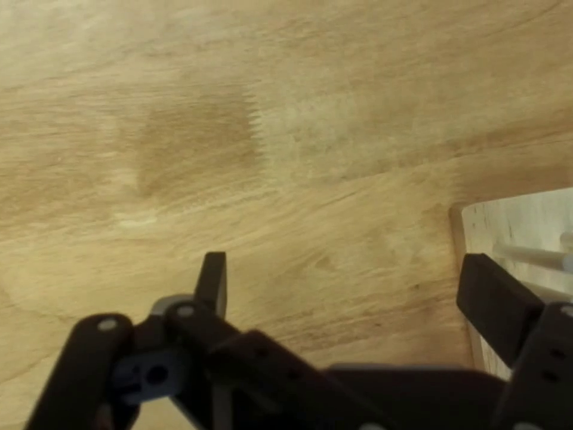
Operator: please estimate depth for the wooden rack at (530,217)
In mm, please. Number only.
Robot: 187
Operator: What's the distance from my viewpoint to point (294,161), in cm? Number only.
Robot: 19
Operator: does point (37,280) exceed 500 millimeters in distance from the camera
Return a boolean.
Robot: False
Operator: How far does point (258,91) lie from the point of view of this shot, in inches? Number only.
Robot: 8
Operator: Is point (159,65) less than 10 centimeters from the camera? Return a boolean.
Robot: False
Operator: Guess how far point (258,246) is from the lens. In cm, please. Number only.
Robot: 19
